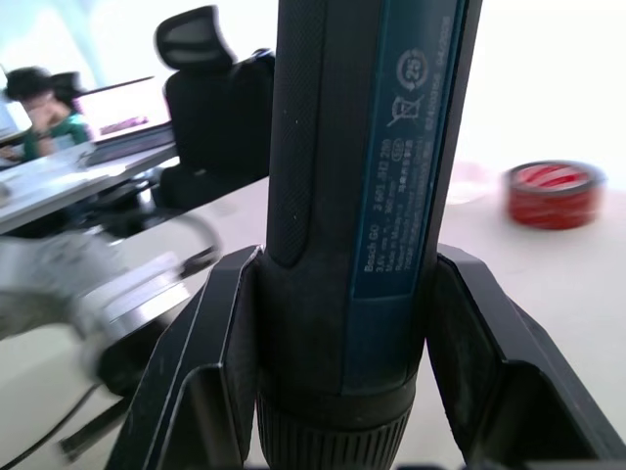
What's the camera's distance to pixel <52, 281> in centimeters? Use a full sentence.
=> Pixel <52, 281> appears at a camera distance of 25.2 cm.
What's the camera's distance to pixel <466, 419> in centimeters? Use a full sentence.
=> Pixel <466, 419> appears at a camera distance of 6.6 cm.
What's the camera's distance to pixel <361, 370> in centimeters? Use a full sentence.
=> Pixel <361, 370> appears at a camera distance of 7.5 cm.
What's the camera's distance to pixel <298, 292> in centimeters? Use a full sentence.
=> Pixel <298, 292> appears at a camera distance of 7.2 cm.
